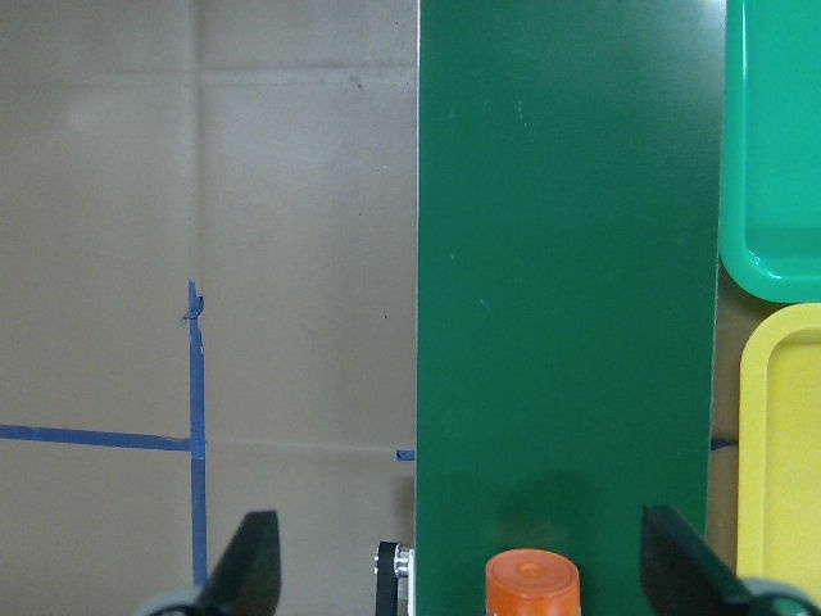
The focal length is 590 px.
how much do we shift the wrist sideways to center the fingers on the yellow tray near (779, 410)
right: 8.2in
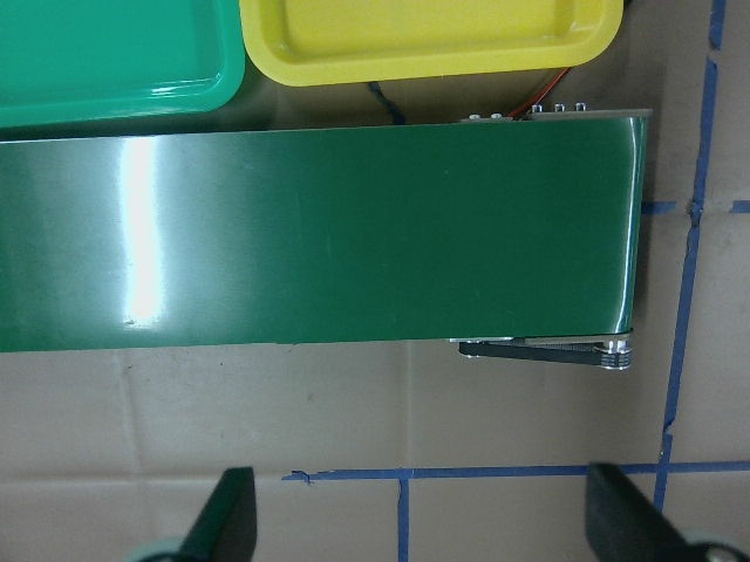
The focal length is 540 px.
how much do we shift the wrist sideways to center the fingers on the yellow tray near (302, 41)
left: 2.7in
